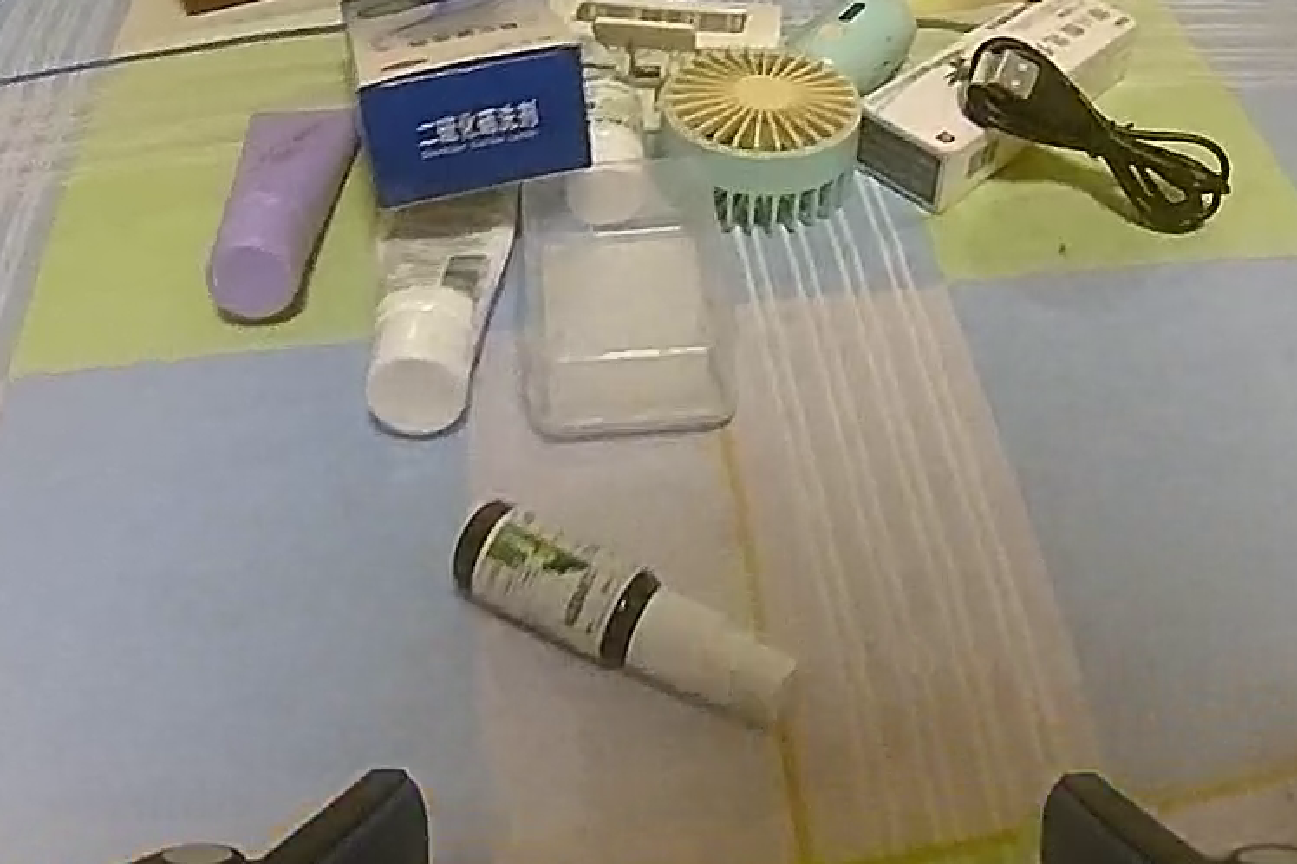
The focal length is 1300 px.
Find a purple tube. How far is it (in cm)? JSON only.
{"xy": [293, 158], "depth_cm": 38.9}
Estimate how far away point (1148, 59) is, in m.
0.479
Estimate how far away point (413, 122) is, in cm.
34.3
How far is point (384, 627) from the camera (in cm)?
31.2
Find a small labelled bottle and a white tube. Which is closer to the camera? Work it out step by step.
Small labelled bottle: pixel (600, 604), depth ≈ 29.4 cm
White tube: pixel (437, 252), depth ≈ 37.1 cm
Compare the depths: 29.4 < 37.1
Answer: small labelled bottle
